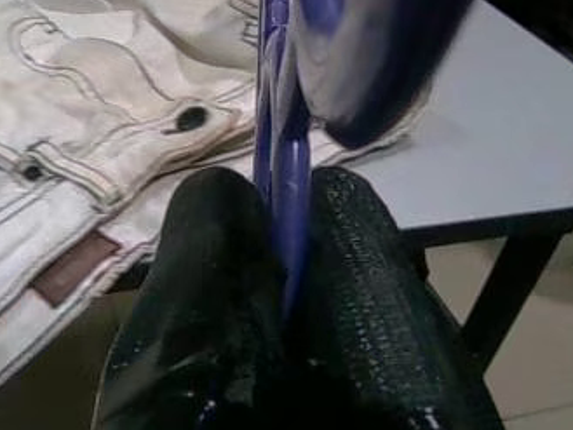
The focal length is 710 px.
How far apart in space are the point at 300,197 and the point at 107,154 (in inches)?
9.76

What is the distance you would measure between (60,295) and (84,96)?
125 mm

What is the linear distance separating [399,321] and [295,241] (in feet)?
0.051

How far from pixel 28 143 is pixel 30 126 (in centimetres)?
1.3

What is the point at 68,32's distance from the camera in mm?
413

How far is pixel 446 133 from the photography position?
16.83 inches

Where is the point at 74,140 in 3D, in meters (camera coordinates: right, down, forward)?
(-0.099, -0.035, 0.317)

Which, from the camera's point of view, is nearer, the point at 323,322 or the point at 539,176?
the point at 323,322

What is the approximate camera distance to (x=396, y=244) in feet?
0.252

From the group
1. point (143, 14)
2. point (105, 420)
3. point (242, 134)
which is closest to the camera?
point (105, 420)

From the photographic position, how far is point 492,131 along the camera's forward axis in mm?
441

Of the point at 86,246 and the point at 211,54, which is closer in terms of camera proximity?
the point at 86,246

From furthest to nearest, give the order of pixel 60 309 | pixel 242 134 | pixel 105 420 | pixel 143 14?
pixel 143 14 > pixel 242 134 > pixel 60 309 > pixel 105 420

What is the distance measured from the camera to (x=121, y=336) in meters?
0.069

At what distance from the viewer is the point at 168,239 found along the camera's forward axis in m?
0.077

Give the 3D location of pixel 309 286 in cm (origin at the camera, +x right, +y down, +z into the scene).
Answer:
(0.2, 0.7, 7.2)

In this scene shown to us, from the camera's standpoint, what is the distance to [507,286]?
1.817ft

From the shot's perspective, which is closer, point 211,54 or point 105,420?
point 105,420

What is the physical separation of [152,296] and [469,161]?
1.185ft

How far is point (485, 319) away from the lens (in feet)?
1.908

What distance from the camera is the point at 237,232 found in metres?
0.073

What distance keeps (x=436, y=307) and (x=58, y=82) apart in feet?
1.060

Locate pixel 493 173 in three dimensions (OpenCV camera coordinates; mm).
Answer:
(114, -24, 404)
